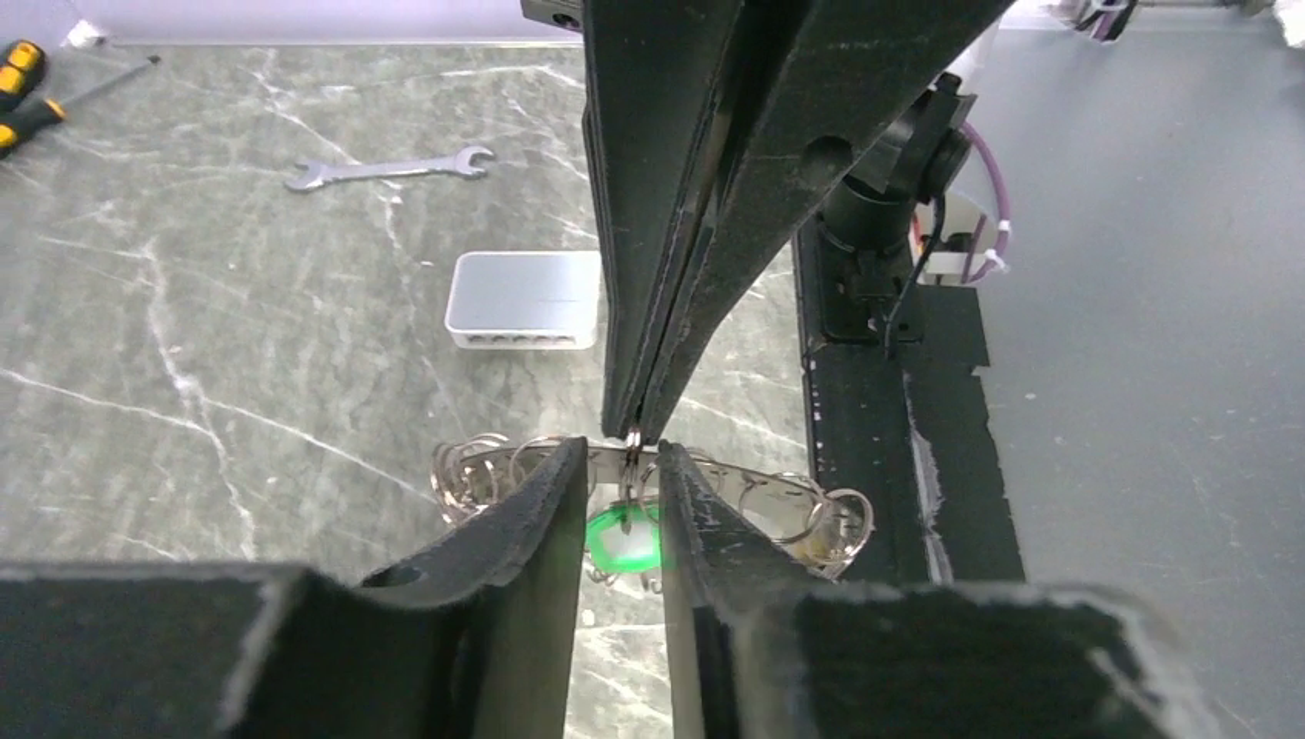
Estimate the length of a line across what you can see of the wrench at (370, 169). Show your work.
Physical span: about 14.6 cm
Endpoints: (300, 176), (471, 161)
Span in the image = sqrt((471 - 300)^2 + (176 - 161)^2) = 172 px
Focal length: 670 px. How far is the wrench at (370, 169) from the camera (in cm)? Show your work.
Distance from the camera = focal length * physical span / span in the image = 670 * 14.6 / 172 = 56.9 cm
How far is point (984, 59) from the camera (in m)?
0.59
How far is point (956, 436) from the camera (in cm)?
42.6
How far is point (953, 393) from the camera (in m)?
0.44
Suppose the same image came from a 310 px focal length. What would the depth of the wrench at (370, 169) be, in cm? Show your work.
Distance from the camera = focal length * physical span / span in the image = 310 * 14.6 / 172 = 26.3 cm
